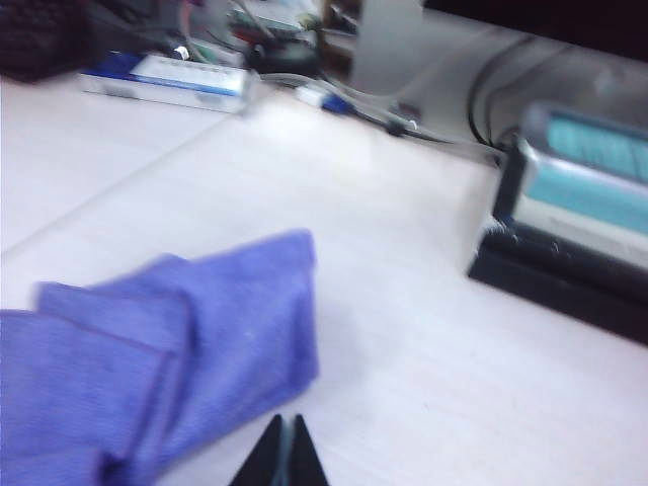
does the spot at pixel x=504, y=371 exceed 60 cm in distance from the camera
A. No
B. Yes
A. No
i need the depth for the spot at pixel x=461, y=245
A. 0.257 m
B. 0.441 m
B. 0.441 m
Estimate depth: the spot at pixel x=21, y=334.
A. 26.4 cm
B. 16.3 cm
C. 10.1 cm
A. 26.4 cm
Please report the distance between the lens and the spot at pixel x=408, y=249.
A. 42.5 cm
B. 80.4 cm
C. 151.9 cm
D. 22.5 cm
A. 42.5 cm
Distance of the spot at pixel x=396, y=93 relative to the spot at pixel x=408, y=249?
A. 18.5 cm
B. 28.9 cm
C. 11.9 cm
B. 28.9 cm
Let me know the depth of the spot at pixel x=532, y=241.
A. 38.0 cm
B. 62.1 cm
A. 38.0 cm
